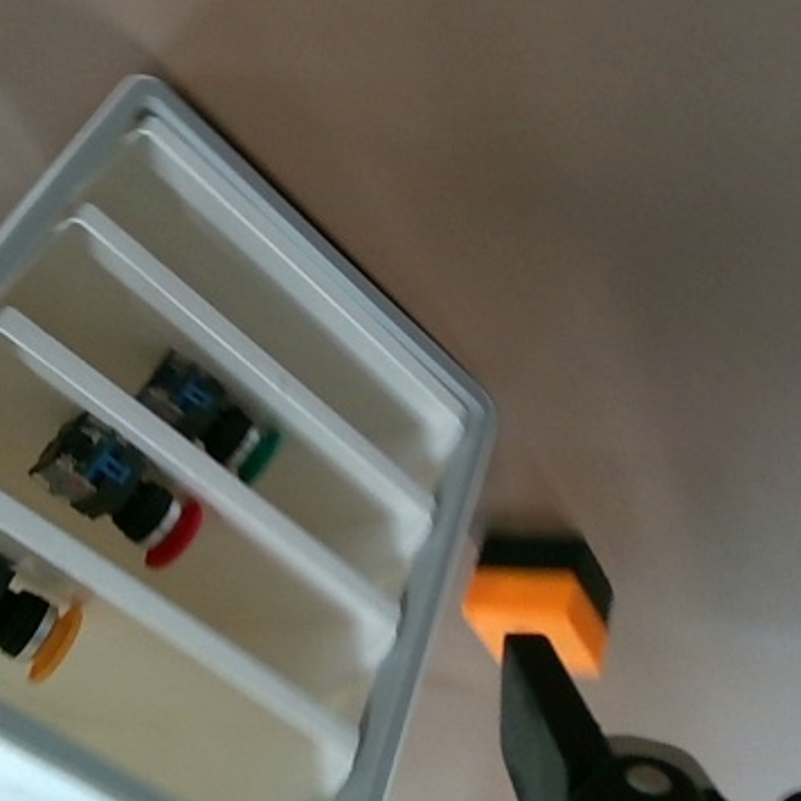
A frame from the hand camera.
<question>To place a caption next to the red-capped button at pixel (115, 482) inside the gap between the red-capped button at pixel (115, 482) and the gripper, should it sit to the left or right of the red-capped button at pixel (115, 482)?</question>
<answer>right</answer>
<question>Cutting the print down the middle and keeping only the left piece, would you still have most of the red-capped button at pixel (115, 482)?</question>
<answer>yes</answer>
